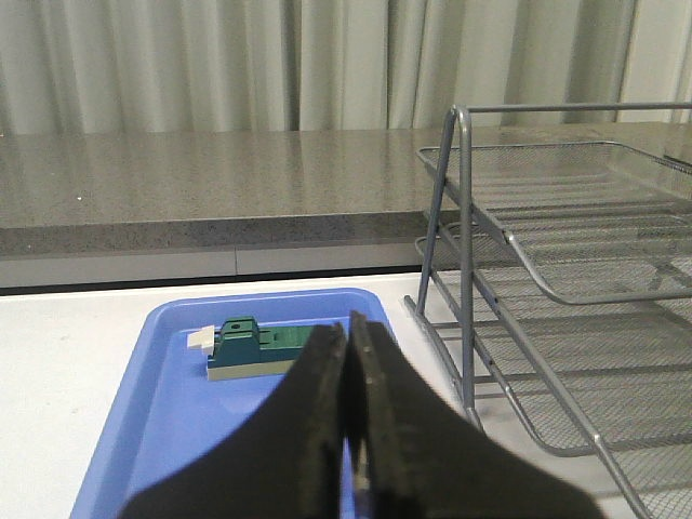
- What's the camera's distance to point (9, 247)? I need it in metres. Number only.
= 0.674
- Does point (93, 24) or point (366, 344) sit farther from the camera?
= point (93, 24)
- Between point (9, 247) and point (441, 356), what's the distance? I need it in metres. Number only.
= 0.549
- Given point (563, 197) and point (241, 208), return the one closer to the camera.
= point (563, 197)
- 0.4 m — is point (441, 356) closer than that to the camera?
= Nope.
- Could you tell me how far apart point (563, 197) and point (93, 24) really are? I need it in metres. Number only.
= 1.044
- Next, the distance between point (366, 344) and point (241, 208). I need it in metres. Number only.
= 0.655
